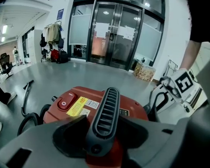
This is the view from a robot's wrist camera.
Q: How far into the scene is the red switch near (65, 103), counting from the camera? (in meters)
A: It's roughly 0.12 m from the lens.
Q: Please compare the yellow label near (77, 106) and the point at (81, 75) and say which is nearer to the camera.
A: Going with the yellow label near (77, 106).
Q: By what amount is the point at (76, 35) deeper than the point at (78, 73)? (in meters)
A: Something like 0.53 m.
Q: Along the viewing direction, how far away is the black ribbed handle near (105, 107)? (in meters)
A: It's about 0.08 m away.
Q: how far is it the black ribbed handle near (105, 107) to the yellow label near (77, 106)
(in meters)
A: 0.08 m or so.
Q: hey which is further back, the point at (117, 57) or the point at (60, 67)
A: The farther one is the point at (117, 57).
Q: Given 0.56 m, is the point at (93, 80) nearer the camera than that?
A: no
